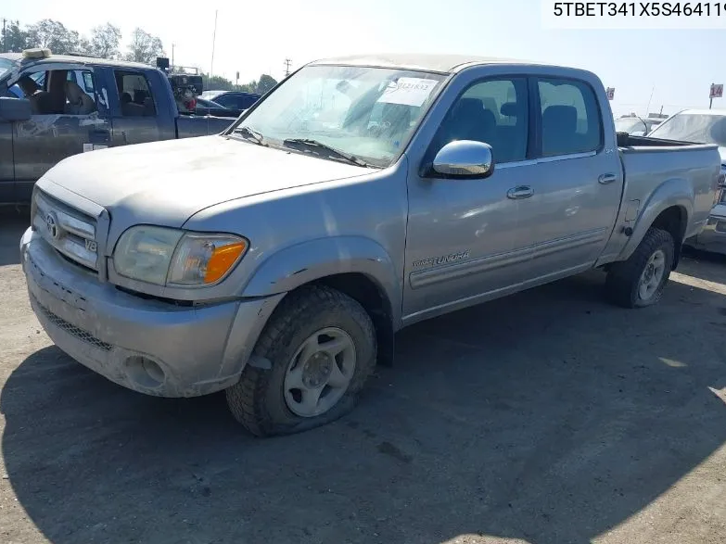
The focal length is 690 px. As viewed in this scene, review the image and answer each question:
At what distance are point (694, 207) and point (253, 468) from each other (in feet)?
15.4

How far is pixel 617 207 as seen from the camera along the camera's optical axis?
5112 mm

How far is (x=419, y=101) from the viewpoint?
3.86 metres

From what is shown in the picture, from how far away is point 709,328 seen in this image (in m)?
5.66

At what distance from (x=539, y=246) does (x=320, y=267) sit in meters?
1.88

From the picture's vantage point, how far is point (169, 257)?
9.41ft

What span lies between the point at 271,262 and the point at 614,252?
3.34 metres

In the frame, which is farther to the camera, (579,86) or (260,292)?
(579,86)

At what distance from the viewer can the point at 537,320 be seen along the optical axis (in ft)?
18.0

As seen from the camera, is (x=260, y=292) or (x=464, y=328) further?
(x=464, y=328)

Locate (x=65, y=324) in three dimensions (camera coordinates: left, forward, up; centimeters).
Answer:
(138, 322, -25)

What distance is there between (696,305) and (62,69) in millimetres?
6637

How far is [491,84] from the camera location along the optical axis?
4.17m

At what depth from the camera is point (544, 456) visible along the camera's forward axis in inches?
136

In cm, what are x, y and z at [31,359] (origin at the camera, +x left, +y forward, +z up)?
(191, 398, -50)

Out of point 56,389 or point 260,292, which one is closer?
point 260,292

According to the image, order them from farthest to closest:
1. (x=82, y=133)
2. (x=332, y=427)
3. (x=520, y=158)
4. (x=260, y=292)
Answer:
(x=82, y=133), (x=520, y=158), (x=332, y=427), (x=260, y=292)

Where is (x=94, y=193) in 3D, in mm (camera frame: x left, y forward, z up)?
(1240, 3194, 364)

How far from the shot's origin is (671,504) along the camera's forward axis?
123 inches

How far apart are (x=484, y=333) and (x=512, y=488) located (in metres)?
2.02

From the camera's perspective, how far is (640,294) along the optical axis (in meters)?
6.00

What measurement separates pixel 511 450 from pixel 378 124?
1891 mm

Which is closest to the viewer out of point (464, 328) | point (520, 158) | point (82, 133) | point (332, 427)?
point (332, 427)
